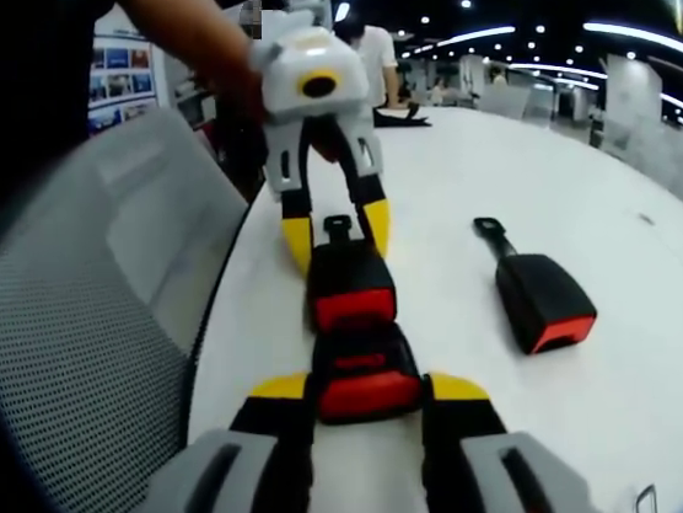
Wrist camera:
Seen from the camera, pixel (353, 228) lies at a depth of 257 mm.
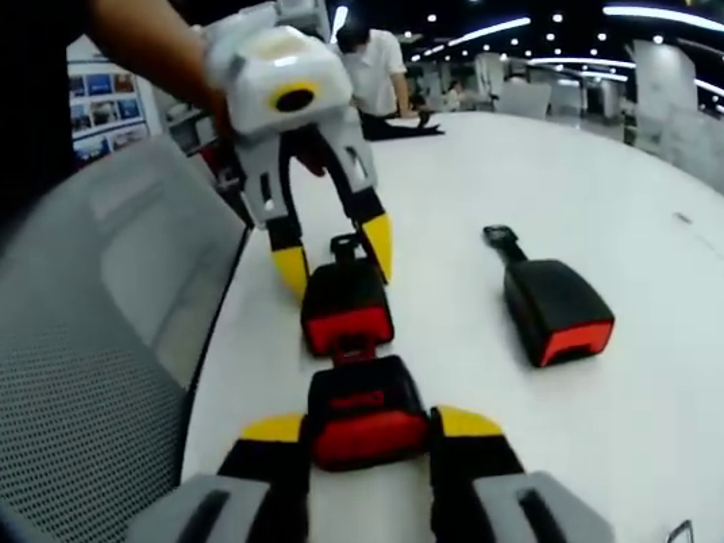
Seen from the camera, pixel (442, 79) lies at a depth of 4853 mm.
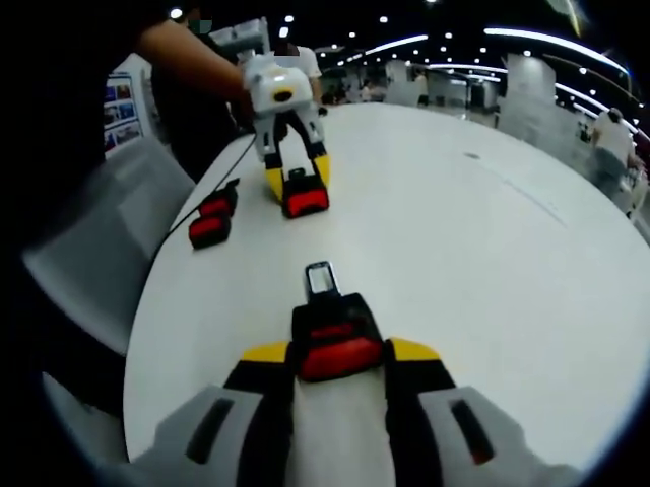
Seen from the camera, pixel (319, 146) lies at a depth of 259 mm.
